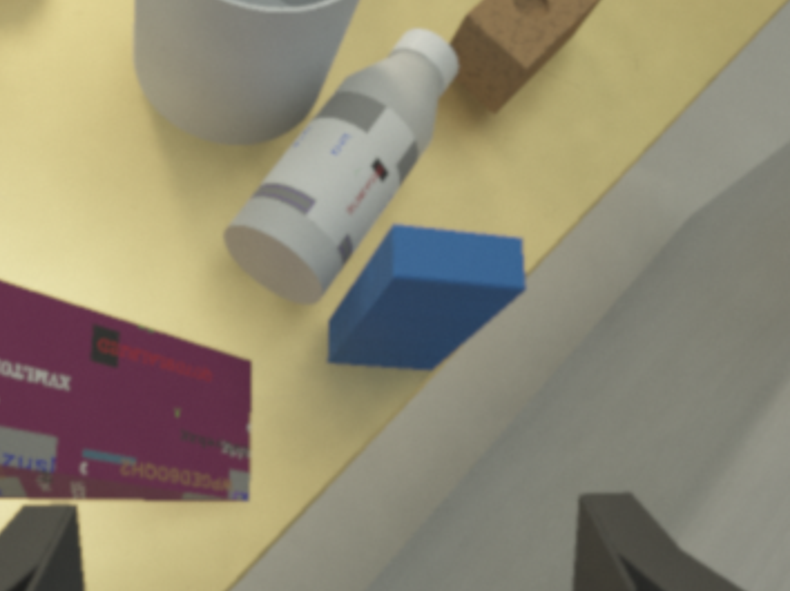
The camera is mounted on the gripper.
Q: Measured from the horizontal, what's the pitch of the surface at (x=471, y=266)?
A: ~0°
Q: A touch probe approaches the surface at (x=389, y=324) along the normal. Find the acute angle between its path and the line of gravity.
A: ~90°
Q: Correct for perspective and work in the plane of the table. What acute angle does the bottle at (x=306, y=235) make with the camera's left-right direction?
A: ~59°
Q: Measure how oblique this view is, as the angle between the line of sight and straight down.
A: ~26°
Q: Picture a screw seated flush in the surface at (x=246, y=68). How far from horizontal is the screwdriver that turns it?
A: ~1°
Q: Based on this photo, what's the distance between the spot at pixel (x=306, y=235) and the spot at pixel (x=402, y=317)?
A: ~5.2 cm
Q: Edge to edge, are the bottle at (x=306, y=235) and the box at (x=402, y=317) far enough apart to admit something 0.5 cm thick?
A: yes
